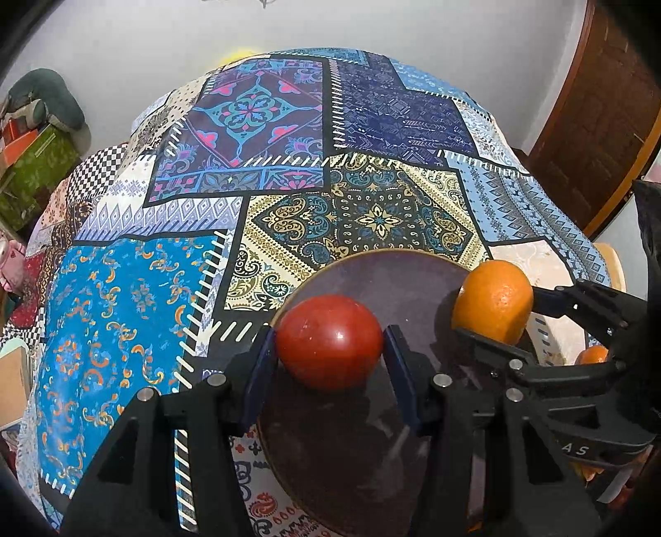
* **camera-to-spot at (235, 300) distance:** 0.16 meters
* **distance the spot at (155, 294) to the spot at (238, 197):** 0.11 meters
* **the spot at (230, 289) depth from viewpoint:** 0.16 meters
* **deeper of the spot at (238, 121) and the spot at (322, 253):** the spot at (238, 121)
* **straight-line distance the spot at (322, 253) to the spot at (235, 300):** 0.07 meters
